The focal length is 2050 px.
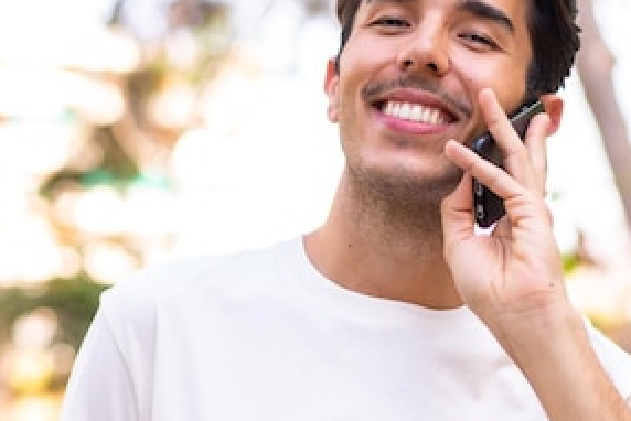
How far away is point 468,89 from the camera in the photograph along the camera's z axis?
2.79 meters

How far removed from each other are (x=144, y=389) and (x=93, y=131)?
730 inches

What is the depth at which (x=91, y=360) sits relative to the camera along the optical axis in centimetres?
261

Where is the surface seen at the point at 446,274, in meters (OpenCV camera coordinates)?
(0.18, 0.09, 2.74)

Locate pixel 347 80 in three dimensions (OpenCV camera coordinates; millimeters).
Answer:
(44, -177, 2804)

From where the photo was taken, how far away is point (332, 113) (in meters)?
2.92

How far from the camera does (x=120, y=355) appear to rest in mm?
2599

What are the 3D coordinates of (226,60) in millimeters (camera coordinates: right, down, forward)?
(-924, -1551, 21326)

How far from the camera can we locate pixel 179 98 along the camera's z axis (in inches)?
877

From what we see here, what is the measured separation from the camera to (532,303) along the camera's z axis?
2523mm

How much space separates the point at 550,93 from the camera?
9.91 ft

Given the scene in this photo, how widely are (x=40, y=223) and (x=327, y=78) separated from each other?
1832 centimetres

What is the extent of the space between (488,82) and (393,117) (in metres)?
0.16

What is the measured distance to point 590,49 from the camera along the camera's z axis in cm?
1587

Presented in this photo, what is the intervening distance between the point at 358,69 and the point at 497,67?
7.9 inches

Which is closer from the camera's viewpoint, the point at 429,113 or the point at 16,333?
the point at 429,113

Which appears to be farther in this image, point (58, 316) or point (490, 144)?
point (58, 316)

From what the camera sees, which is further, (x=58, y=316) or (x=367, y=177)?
(x=58, y=316)

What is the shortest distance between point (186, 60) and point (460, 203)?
61.2 ft

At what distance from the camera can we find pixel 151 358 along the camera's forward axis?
8.54ft

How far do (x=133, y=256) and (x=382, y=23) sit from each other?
16.1m
